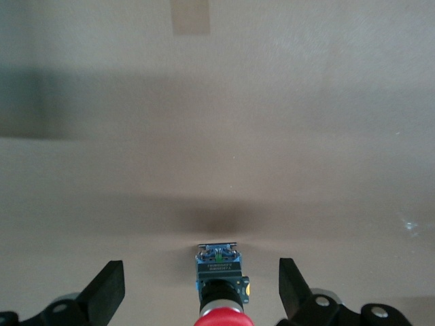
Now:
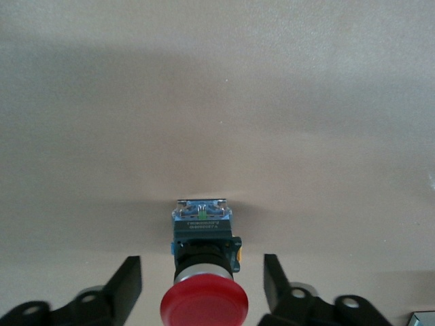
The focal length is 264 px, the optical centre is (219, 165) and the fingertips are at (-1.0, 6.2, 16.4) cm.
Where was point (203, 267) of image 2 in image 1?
[220, 302]
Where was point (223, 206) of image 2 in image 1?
[235, 249]
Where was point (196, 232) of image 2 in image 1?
[214, 273]
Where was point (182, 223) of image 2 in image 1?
[203, 265]
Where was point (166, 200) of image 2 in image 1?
[190, 244]
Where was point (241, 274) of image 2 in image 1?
[249, 306]
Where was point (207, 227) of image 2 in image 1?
[223, 268]
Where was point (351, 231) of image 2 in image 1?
[341, 264]
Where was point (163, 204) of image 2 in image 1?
[187, 248]
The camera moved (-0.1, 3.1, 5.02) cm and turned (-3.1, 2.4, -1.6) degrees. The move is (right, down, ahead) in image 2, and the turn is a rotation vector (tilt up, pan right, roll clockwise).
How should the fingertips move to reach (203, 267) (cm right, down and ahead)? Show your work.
Match in image 1: (220, 302)
Lens distortion: small, but the point shifts too little to triangulate reliably
Depth ≈ 11.8 cm
Right of the camera = (x - centre x) * depth / focal length = (203 - 219) * 11.8 / 264 = -0.7 cm
Down from the camera = (y - centre y) * depth / focal length = (267 - 165) * 11.8 / 264 = 4.6 cm
Offset = (right, down, depth) - fingertips = (-0.7, 4.6, 11.8) - (-1.0, 6.2, 16.4) = (0.3, -1.6, -4.6) cm
Would closing now pinch that exact spot? no
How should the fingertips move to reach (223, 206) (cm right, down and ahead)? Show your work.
Match in image 1: (235, 249)
Lens distortion: small
Corrected for the turn = (235, 249) rotated by (3.1, -2.4, 1.6) degrees = (222, 234)
Disparity in y = 234 - 206 = 28 px
Pixels from centre = 234 - 165 = 69 px
Depth = (focal length * move down - pixels from centre * move ahead) / disparity = (264 * 3.1 - 69 * 5.02) / 28 = (818.4 - 346.38) / 28 = 472.02 / 28 = 16.9 cm
Right of the camera = (x - centre x) * depth / focal length = (223 - 219) * 16.9 / 264 = 0.3 cm
Down from the camera = (y - centre y) * depth / focal length = (206 - 165) * 16.9 / 264 = 2.6 cm
Offset = (right, down, depth) - fingertips = (0.3, 2.6, 16.9) - (-1.0, 6.2, 16.4) = (1.3, -3.6, 0.5) cm
Would closing now pinch that exact spot? no
